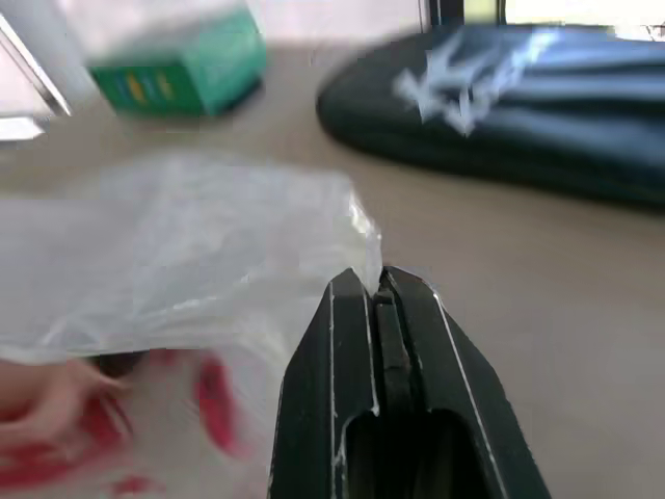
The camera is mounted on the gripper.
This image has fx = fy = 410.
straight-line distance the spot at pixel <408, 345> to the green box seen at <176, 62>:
46.1 centimeters
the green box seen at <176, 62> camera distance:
43.1 centimeters
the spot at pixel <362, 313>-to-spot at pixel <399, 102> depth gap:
24.7 centimeters
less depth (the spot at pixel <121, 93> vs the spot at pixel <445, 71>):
The spot at pixel <445, 71>
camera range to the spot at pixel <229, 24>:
46.4 centimeters
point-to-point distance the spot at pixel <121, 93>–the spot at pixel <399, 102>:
37.1 centimeters
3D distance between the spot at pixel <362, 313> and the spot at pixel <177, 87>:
46.4 centimeters
